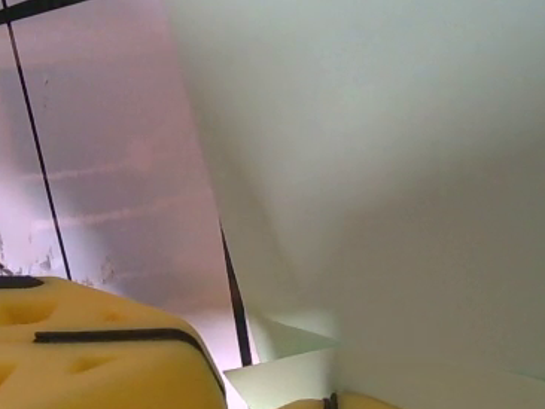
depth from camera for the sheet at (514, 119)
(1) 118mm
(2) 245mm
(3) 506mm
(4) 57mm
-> 4
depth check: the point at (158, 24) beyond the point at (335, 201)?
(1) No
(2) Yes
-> 2
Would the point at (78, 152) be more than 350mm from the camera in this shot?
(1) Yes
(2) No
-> 2
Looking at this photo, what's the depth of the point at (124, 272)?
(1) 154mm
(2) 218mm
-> 1
